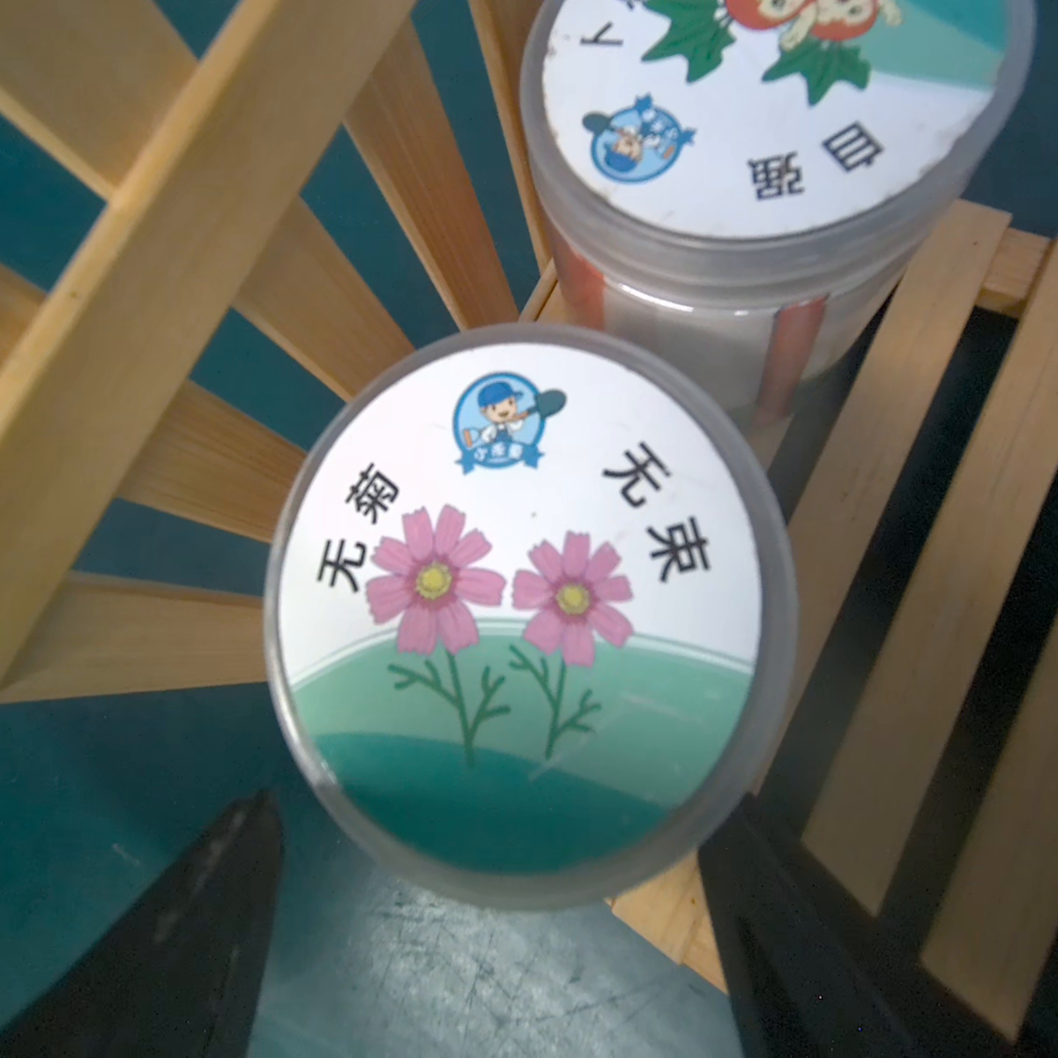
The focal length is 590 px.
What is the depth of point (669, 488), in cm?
9.1
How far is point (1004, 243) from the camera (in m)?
0.17
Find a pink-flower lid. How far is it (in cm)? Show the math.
Location: (525, 605)
Edge pixels: (267, 608), (793, 624)
Apparent size = √((793 - 267)² + (624 - 608)²) = 526 px
Physical size ≈ 8.0 cm
Depth = focal length × physical size / apparent size = 590 × 8.0 / 526 = 9.0 cm
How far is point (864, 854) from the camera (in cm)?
14.5
